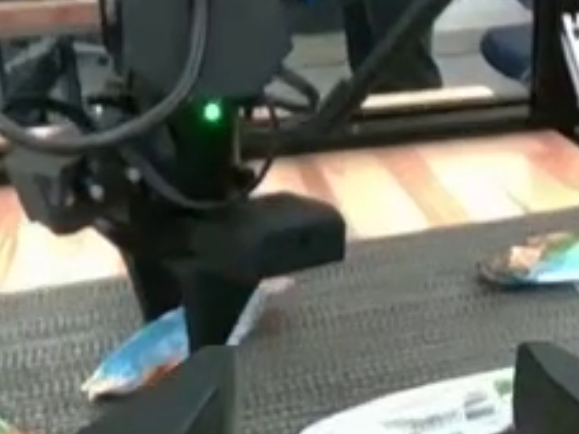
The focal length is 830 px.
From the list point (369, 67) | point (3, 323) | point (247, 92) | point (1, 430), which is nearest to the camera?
point (247, 92)

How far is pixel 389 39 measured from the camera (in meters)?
0.736

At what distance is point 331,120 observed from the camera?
29.79 inches

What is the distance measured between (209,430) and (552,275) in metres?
0.440

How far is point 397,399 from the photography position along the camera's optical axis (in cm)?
36.7

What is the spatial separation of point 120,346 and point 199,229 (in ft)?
0.394

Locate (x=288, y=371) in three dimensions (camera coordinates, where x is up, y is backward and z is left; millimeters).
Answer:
(-81, -428, 0)

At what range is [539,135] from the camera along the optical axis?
30.51 inches

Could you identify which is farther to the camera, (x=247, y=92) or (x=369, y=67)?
(x=369, y=67)

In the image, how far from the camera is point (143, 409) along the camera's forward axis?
0.272 feet

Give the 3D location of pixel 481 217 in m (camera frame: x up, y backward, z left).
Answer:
(0.000, -0.608, -0.142)

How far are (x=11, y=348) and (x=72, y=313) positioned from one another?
4.7 centimetres

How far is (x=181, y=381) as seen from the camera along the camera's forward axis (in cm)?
9.2

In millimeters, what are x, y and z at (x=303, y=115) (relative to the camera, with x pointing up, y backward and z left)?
(93, -763, -13)

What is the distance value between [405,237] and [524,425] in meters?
0.486

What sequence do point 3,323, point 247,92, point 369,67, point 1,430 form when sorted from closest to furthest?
point 247,92 < point 1,430 < point 3,323 < point 369,67

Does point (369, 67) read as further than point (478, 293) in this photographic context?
Yes

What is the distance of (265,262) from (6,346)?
20.3 cm

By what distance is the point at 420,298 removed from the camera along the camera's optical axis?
495 mm

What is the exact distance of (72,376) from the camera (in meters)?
0.436

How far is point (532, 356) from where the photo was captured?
0.327ft

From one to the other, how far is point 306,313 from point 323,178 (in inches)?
9.03
